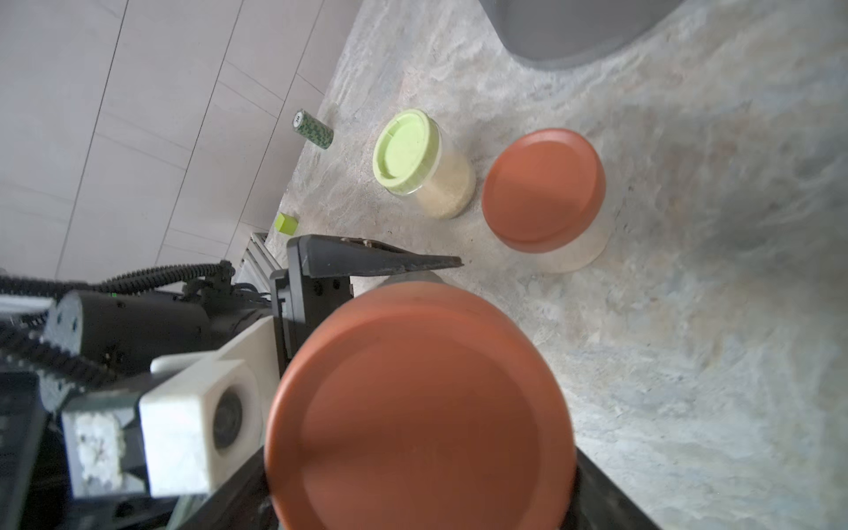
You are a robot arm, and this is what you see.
Pushing the rust-red lid at (419, 424) to the green-lidded jar at (422, 170) moves it, in depth from the camera, farther
toward the pale green lid at (407, 142), the camera-relative depth direction for the rust-red lid at (419, 424): farther
In this shot, the vertical image direction of the green-lidded jar at (422, 170) with respect to the rust-red lid at (419, 424) is up.
